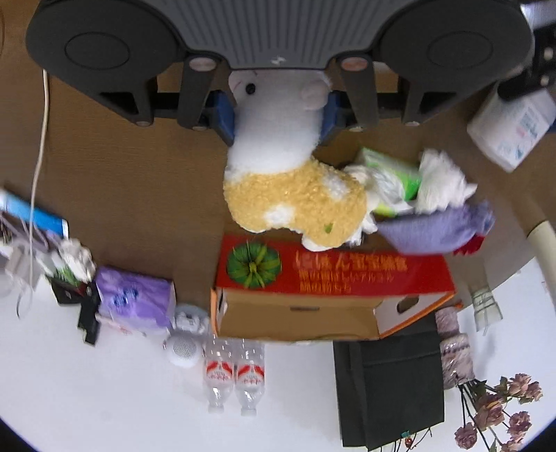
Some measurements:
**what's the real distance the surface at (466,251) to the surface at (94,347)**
roughly 71.7cm

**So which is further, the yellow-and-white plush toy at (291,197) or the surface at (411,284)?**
the surface at (411,284)

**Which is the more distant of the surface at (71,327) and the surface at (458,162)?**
the surface at (71,327)

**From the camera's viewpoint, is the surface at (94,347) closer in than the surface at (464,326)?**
yes

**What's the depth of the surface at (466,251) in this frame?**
roughly 26.5cm

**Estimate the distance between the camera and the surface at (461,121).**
roughly 17.4cm

